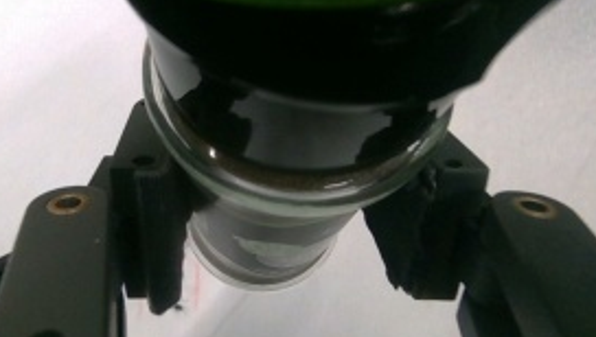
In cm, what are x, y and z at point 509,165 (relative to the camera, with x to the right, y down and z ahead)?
(10.5, -0.1, 25.1)

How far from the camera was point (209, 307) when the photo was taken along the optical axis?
18.8 centimetres

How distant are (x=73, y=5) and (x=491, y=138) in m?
0.230

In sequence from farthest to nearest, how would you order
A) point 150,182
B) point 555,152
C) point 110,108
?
point 555,152 → point 110,108 → point 150,182

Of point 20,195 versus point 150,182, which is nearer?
point 150,182

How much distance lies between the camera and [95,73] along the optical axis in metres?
0.227

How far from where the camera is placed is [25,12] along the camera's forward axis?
0.235m

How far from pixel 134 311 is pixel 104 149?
7.5cm

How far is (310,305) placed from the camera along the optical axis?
0.197 m

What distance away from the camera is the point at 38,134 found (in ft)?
0.676

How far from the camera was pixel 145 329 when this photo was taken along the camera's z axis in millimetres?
179

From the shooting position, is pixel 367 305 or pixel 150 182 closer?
pixel 150 182

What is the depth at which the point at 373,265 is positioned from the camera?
211 millimetres

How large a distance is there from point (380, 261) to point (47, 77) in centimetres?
17.9

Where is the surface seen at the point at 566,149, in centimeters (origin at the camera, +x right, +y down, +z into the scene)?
(13.8, -0.9, 26.3)

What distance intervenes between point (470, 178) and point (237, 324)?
0.134 m

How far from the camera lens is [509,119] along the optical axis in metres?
0.265

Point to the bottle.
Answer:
(294,145)
